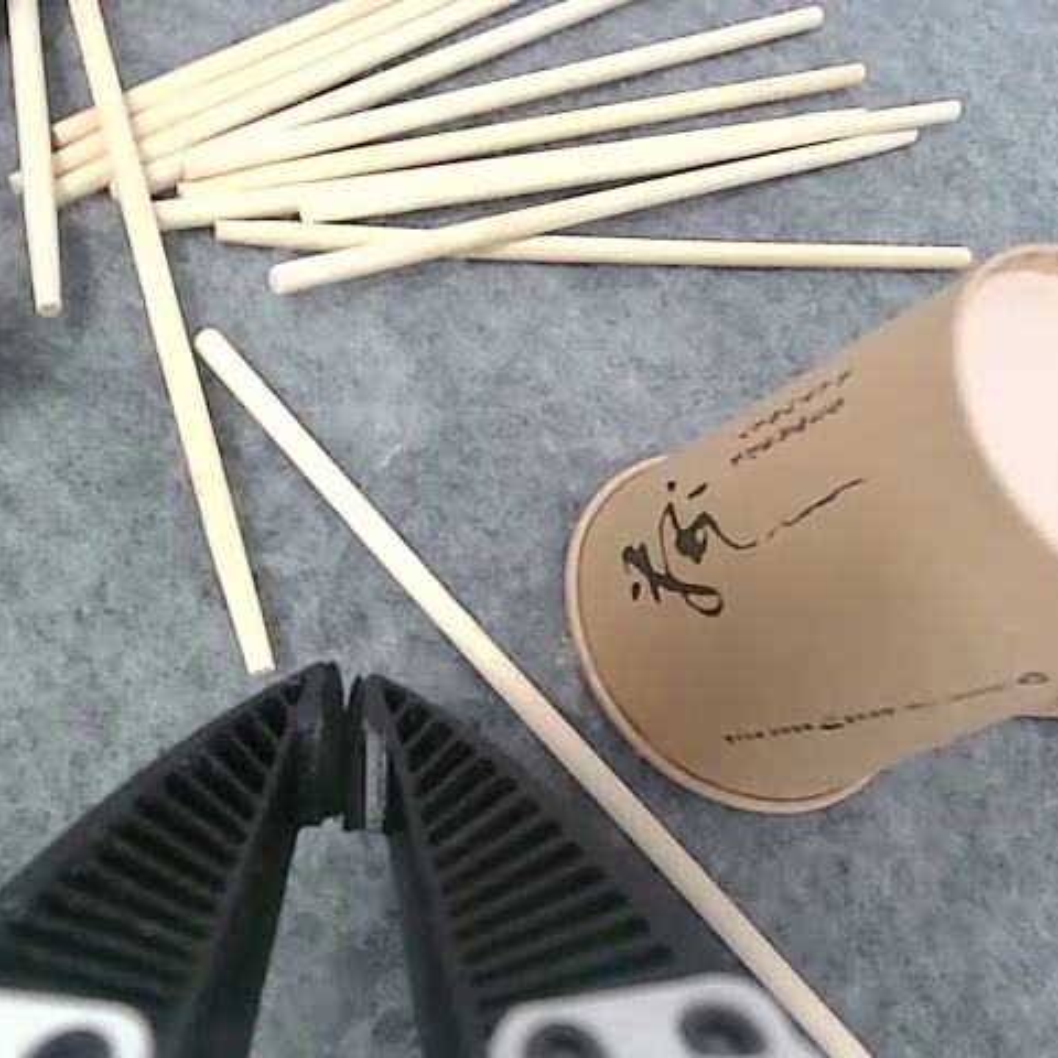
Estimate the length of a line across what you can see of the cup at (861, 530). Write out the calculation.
True size ≈ 5.8 cm
Endpoints: (818, 364), (919, 750)
Size in pixels = √((919 - 818)² + (750 - 364)²) = 399 px
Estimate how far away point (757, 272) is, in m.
0.228
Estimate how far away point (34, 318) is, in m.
0.181
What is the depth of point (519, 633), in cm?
18.3
